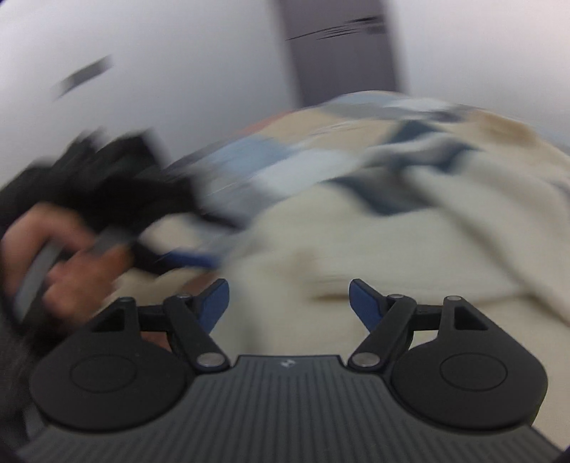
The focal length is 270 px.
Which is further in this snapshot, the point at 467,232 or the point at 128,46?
the point at 128,46

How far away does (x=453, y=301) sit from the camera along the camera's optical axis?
3.19 inches

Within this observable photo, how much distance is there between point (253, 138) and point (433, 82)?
1015 millimetres

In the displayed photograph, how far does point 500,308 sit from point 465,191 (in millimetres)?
147

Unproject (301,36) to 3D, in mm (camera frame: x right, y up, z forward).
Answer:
(90, 1304, 1521)

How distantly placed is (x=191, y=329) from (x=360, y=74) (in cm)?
167.4

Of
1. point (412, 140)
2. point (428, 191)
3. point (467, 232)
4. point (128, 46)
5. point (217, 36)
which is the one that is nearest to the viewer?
point (467, 232)

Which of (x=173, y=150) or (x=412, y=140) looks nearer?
(x=412, y=140)

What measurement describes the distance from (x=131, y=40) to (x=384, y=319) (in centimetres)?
189.6

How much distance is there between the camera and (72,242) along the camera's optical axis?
0.155 m

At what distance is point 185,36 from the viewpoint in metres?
1.326

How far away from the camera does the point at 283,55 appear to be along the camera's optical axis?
5.559 feet

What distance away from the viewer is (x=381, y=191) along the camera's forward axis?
12.49 inches

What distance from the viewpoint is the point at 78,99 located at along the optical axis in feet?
3.677

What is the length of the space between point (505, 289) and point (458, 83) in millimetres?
1270

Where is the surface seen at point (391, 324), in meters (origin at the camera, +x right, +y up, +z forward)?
(0.032, -0.031, 0.074)

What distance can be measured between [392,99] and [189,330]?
3.013 feet

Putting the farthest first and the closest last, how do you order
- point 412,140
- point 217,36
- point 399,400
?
point 217,36 → point 412,140 → point 399,400

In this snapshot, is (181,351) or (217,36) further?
(217,36)

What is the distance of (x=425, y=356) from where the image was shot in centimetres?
5.4

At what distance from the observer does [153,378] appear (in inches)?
1.83

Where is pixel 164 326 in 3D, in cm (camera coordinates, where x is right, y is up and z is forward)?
(-4.3, -3.5, 7.9)

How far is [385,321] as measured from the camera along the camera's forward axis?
75 mm
